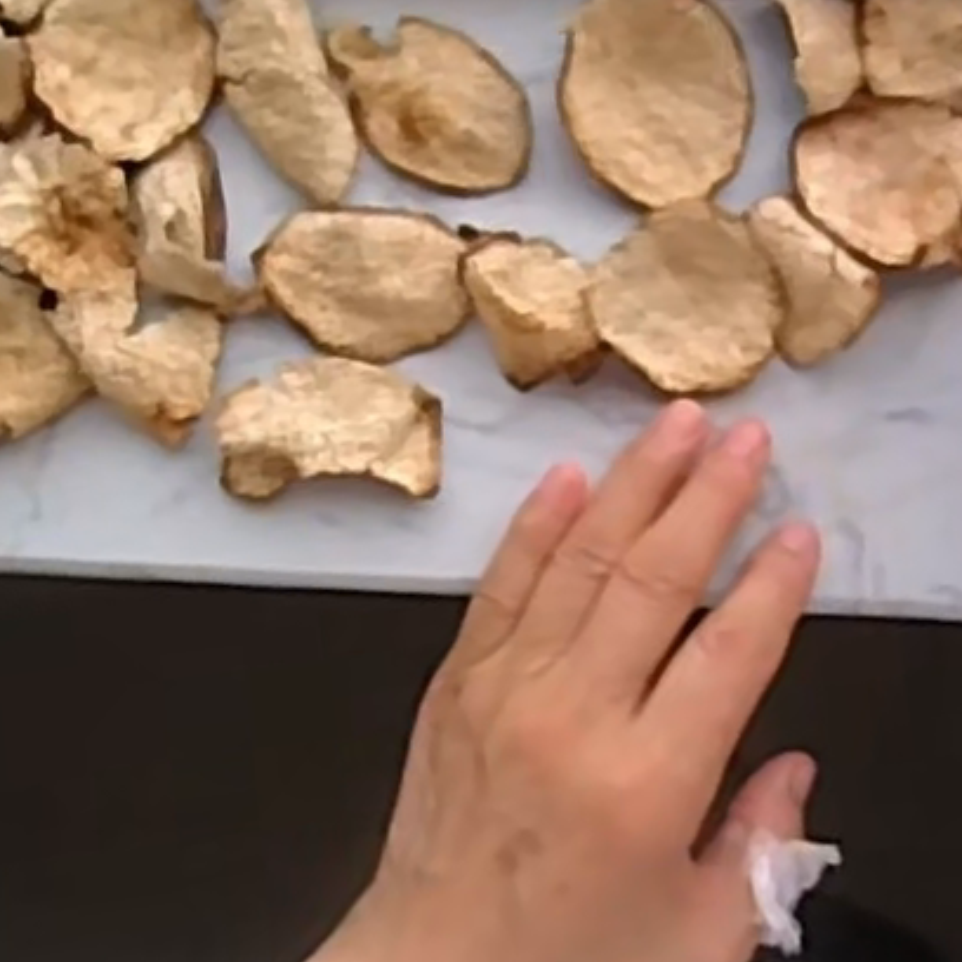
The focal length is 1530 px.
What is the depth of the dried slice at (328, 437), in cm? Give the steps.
Opposite edges: (214, 427), (442, 422)
Physical size ≈ 5.4 cm
Size in the image = sqrt((442 - 214)^2 + (427 - 422)^2) = 228 px
Depth = focal length * physical size / size in the image = 1530 * 5.4 / 228 = 36.2 cm
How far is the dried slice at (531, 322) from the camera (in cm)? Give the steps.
Opposite edges: (501, 234), (535, 388)
Physical size ≈ 3.7 cm
Size in the image = sqrt((535 - 501)^2 + (388 - 234)^2) = 158 px
Depth = focal length * physical size / size in the image = 1530 * 3.7 / 158 = 35.8 cm
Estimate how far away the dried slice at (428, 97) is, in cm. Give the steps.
Opposite edges: (348, 103), (528, 103)
Physical size ≈ 4.4 cm
Size in the image = 528 - 348 = 180 px
Depth = focal length * physical size / size in the image = 1530 * 4.4 / 180 = 37.4 cm
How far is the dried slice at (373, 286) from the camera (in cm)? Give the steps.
Opposite edges: (260, 286), (463, 286)
Physical size ≈ 4.9 cm
Size in the image = 463 - 260 = 203 px
Depth = focal length * physical size / size in the image = 1530 * 4.9 / 203 = 36.9 cm
